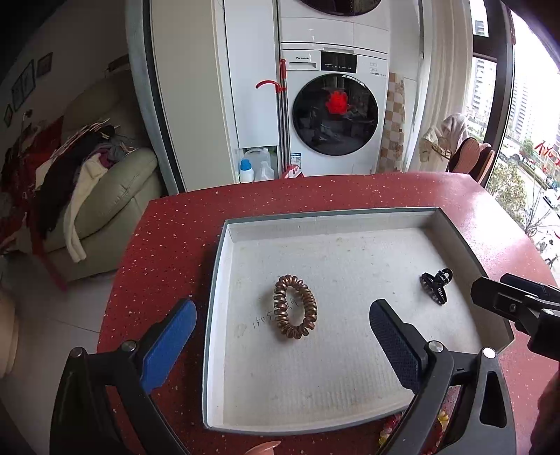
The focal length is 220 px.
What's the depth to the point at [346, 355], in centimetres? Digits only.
16.0
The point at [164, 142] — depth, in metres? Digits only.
0.796
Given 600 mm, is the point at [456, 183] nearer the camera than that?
Yes
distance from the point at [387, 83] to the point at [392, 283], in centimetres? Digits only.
121.8
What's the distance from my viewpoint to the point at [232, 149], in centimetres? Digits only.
89.6
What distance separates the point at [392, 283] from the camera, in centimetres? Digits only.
20.6
